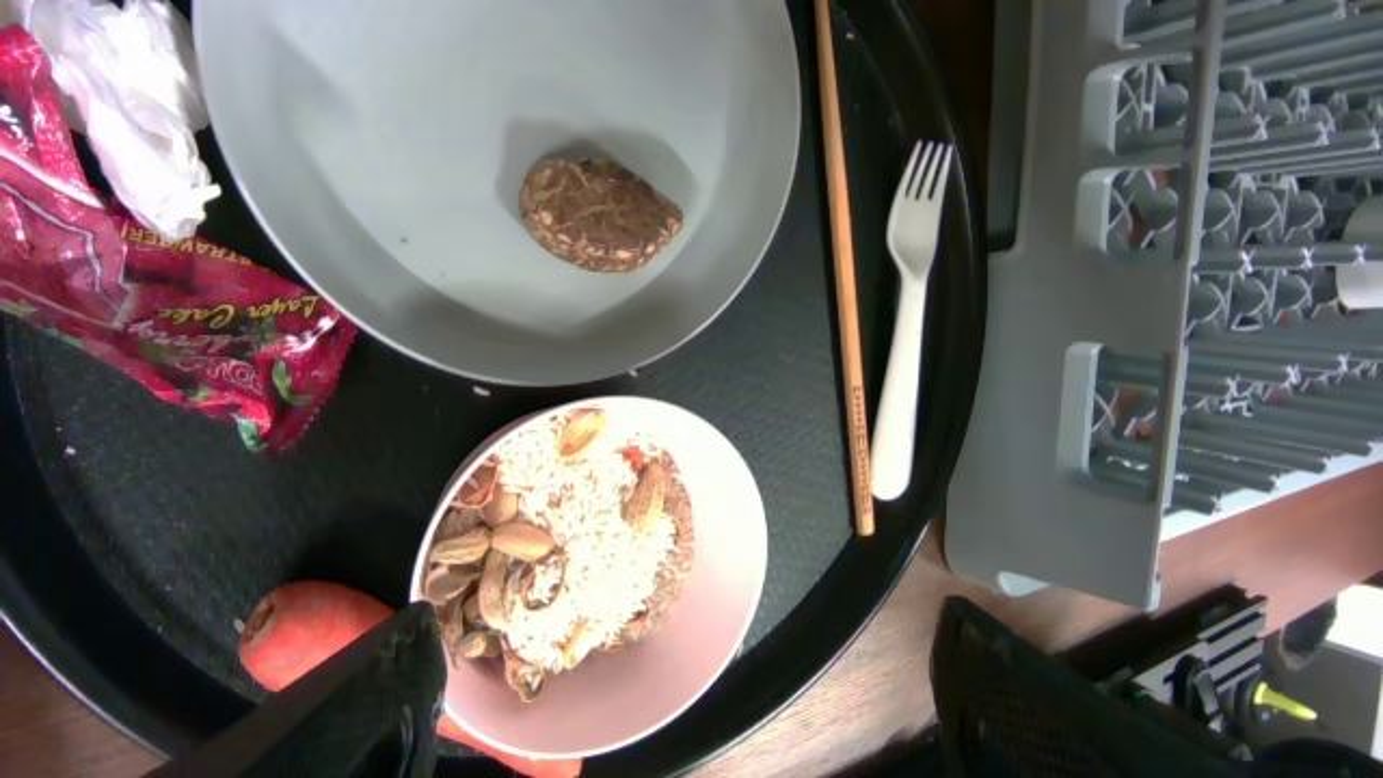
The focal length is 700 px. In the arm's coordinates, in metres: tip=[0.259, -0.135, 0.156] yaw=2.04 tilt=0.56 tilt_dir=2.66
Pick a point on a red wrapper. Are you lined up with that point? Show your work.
Red wrapper: pixel (212, 331)
Spot straight below the gripper: (493, 445)
Gap right in the image ≈ -0.070 m
Gap up in the image ≈ 0.034 m
Image right, in the arm's axes = (cos(yaw), sin(yaw)) = (cos(2.04), sin(2.04)) = (-0.452, 0.892)
Image up, in the arm's axes = (-sin(yaw), cos(yaw)) = (-0.892, -0.452)
Move = gap right × image right + gap up × image up = -0.070 × (-0.452, 0.892) + 0.034 × (-0.892, -0.452) = (0.001, -0.078) m
New position = tip + move = (0.259, -0.135) + (0.001, -0.078) = (0.260, -0.213) m
Length of the move = √(0.001² + (-0.078)²) = 0.078 m
Lined up (within 0.02 m)? 0.078 ≥ 0.02, so no
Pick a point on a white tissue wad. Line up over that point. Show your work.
White tissue wad: pixel (117, 46)
Spot straight below the gripper: (493, 445)
Gap right in the image ≈ -0.082 m
Gap up in the image ≈ 0.102 m
Image right, in the arm's axes = (cos(yaw), sin(yaw)) = (cos(2.04), sin(2.04)) = (-0.452, 0.892)
Image up, in the arm's axes = (-sin(yaw), cos(yaw)) = (-0.892, -0.452)
Move = gap right × image right + gap up × image up = -0.082 × (-0.452, 0.892) + 0.102 × (-0.892, -0.452) = (-0.054, -0.119) m
New position = tip + move = (0.259, -0.135) + (-0.054, -0.119) = (0.205, -0.254) m
Length of the move = √((-0.054)² + (-0.119)²) = 0.131 m
Lined up before moving (within 0.02 m)? 0.131 ≥ 0.02, so no
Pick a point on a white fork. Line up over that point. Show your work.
White fork: pixel (915, 217)
Spot straight below the gripper: (493, 445)
Gap right in the image ≈ 0.191 m
Gap up in the image ≈ 0.079 m
Image right, in the arm's axes = (cos(yaw), sin(yaw)) = (cos(2.04), sin(2.04)) = (-0.452, 0.892)
Image up, in the arm's axes = (-sin(yaw), cos(yaw)) = (-0.892, -0.452)
Move = gap right × image right + gap up × image up = 0.191 × (-0.452, 0.892) + 0.079 × (-0.892, -0.452) = (-0.157, 0.135) m
New position = tip + move = (0.259, -0.135) + (-0.157, 0.135) = (0.102, 0.000) m
Length of the move = √((-0.157)² + 0.135²) = 0.207 m
Lined up before moving (within 0.02 m)? 0.207 ≥ 0.02, so no
